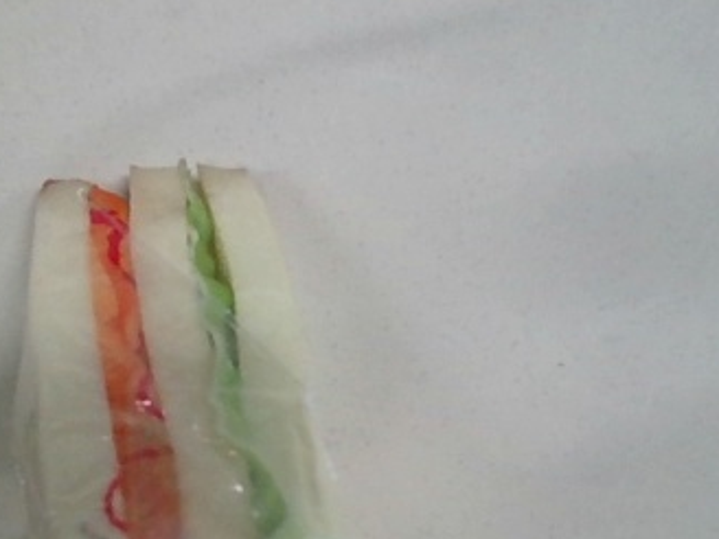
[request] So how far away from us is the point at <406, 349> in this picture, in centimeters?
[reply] About 20.8 centimeters.
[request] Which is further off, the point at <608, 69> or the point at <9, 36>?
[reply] The point at <608, 69>.
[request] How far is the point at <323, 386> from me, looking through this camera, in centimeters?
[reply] About 20.3 centimeters.
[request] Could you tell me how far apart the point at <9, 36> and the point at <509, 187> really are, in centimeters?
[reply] About 12.1 centimeters.
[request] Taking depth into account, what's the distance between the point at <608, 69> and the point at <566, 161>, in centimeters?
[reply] About 2.4 centimeters.
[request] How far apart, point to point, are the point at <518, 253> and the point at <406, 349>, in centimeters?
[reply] About 3.6 centimeters.
